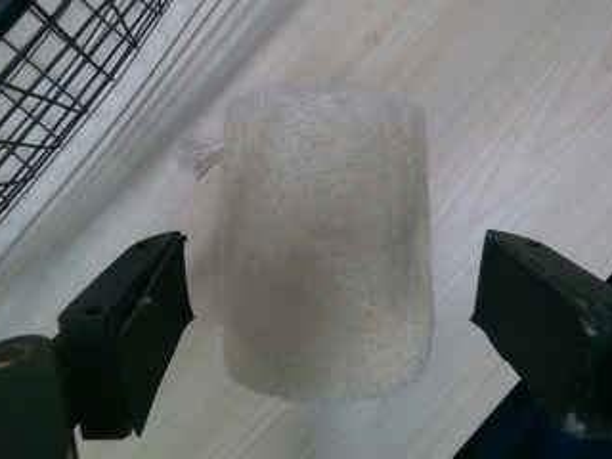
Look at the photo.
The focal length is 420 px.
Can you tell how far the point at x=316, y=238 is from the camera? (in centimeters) Looks like 9.8cm.
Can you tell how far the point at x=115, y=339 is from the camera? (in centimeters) Looks like 6.4cm.
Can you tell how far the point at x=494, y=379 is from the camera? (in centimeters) Looks like 18.8cm.
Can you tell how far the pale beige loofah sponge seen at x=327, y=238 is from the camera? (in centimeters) Looks like 9.8cm.
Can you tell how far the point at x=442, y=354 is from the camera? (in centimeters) Looks like 18.0cm.
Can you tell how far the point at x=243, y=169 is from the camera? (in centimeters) Looks like 10.2cm.
